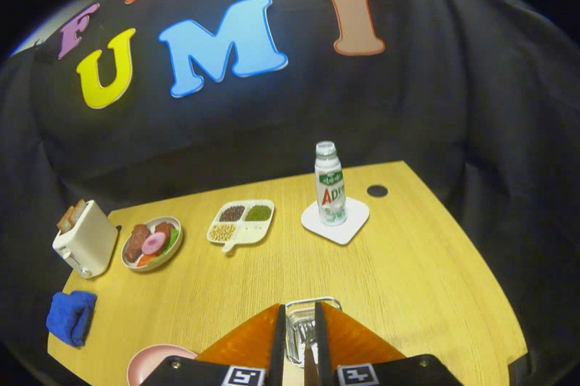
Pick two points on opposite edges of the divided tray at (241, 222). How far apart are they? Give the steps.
True span ≈ 17.7 cm
Edges: (207, 234), (273, 212)
Span in pixels = √((273 − 207)² + (234 − 212)²) = 70 px
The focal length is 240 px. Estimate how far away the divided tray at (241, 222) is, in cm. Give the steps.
Distance = focal length × true span / span in pixels = 240 × 17.7 / 70 = 60.7 cm
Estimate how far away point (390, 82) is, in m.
0.586
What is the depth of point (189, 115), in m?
0.610
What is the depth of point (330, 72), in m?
0.567
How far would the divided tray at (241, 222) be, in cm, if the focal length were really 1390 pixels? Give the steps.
Distance = focal length × true span / span in pixels = 1390 × 17.7 / 70 = 351.5 cm
